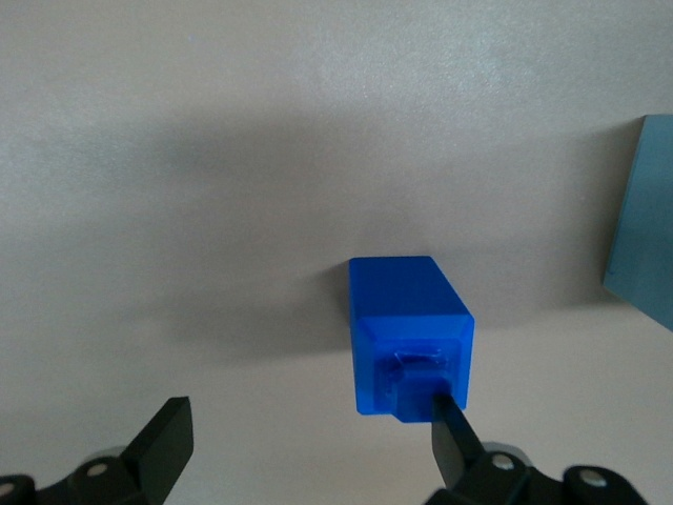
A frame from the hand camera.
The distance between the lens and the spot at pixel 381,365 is 14.8 cm.
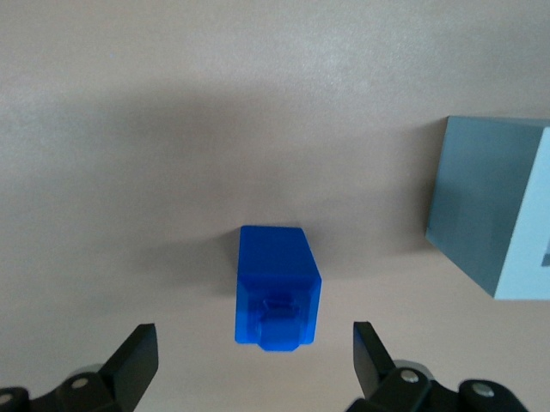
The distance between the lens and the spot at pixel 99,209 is 22.7 cm.
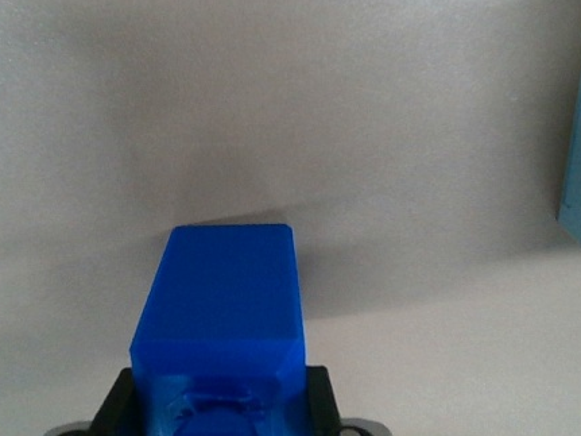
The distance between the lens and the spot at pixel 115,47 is 16.4 cm.
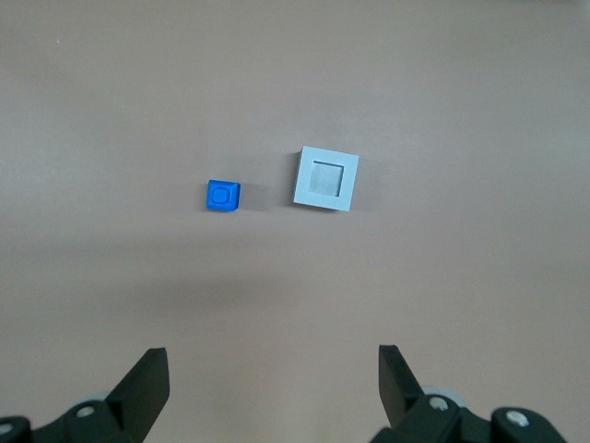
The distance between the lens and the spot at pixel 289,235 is 64.6 cm.
